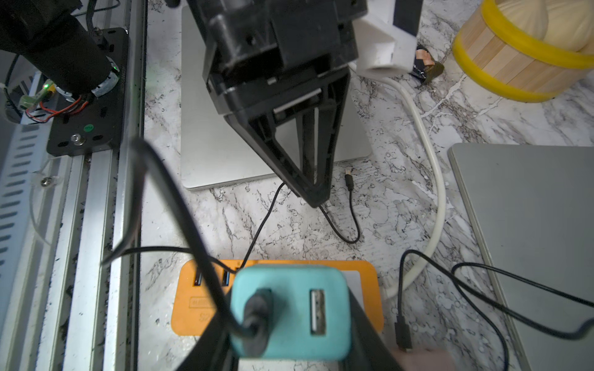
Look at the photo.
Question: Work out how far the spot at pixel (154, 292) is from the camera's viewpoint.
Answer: about 184 millimeters

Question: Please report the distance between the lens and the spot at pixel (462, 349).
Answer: about 178 millimeters

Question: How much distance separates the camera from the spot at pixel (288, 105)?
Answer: about 99 millimeters

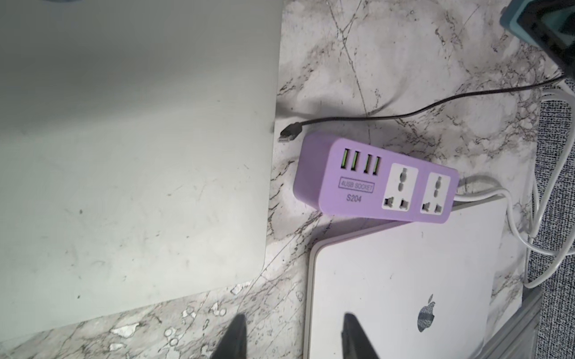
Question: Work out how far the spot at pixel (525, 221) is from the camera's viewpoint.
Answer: about 448 millimeters

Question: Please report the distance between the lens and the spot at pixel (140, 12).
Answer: about 129 millimeters

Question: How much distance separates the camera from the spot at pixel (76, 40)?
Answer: about 120 millimeters

